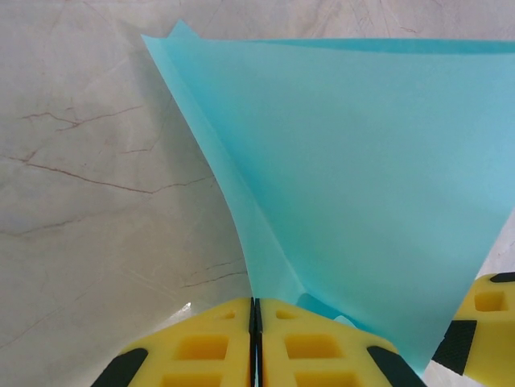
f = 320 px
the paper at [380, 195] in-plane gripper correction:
Right: 37mm and up: 31mm.
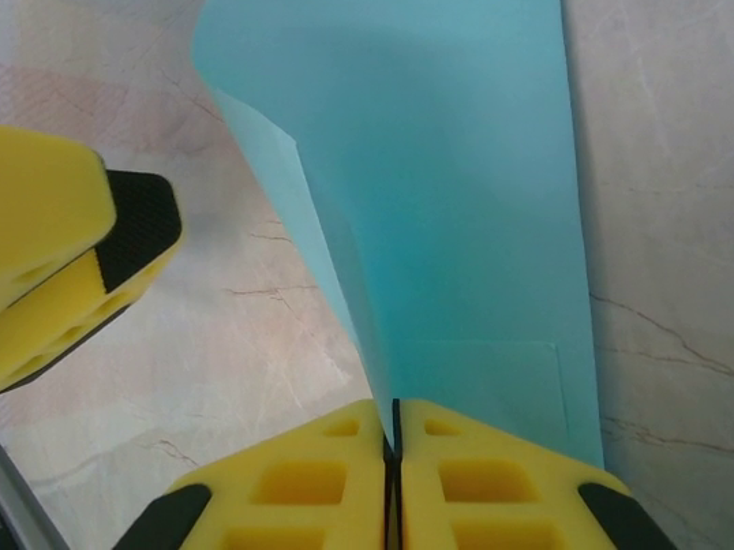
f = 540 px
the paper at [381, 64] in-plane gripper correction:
Left: 3mm and up: 52mm.
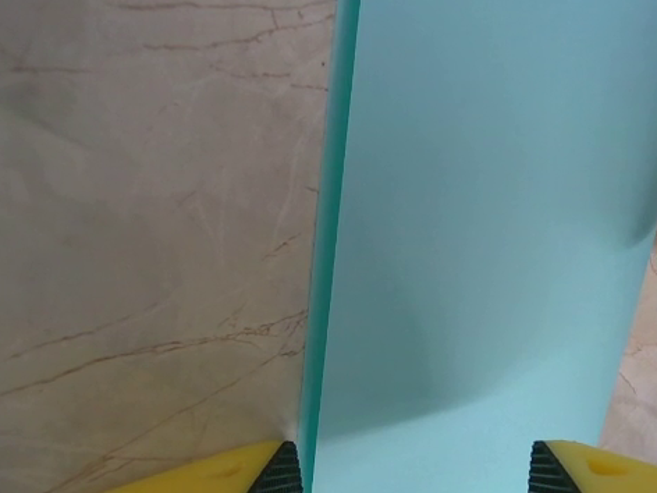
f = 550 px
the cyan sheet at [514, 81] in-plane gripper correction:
Right: 19mm and up: 58mm.
